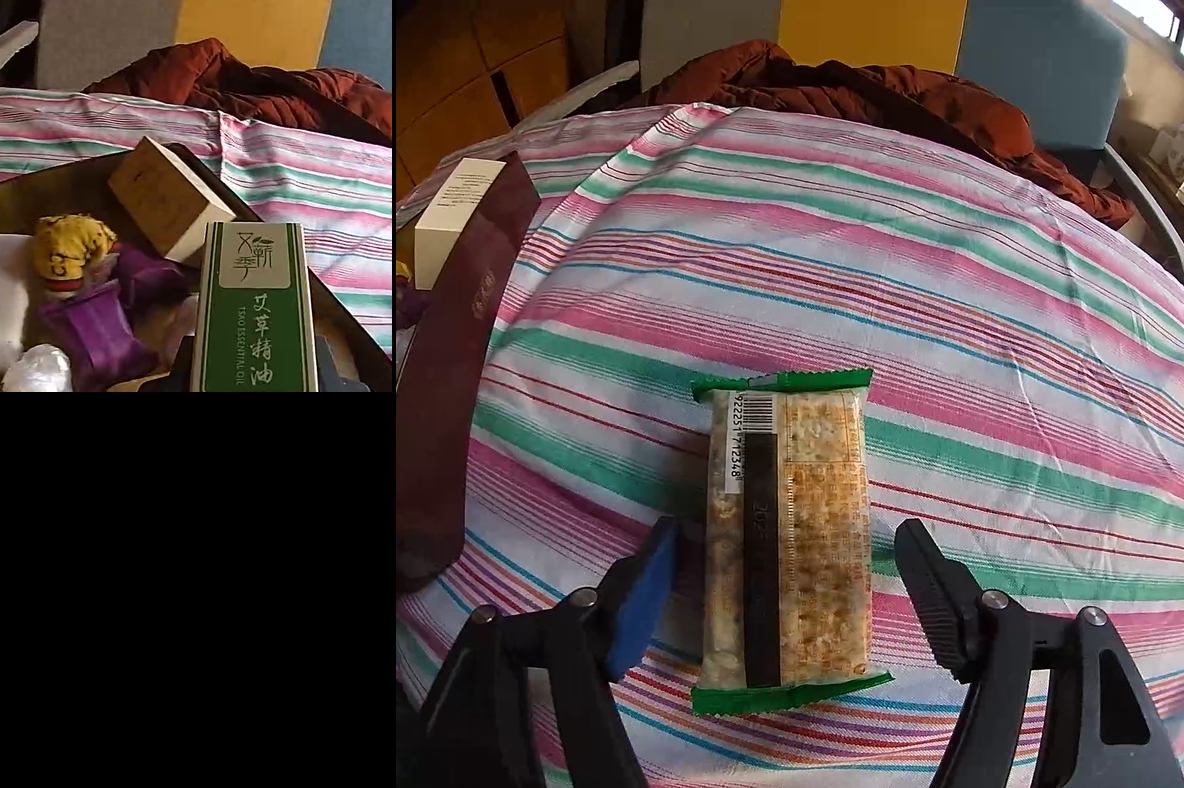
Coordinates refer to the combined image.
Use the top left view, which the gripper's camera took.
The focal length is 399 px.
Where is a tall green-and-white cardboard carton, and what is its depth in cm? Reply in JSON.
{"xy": [253, 330], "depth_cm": 10.4}
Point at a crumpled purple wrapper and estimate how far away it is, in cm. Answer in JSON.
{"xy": [104, 337], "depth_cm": 21.4}
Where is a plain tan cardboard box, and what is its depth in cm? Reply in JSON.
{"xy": [168, 204], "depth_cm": 27.6}
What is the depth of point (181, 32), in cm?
89.8
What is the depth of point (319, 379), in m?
0.096
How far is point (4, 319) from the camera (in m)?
0.208
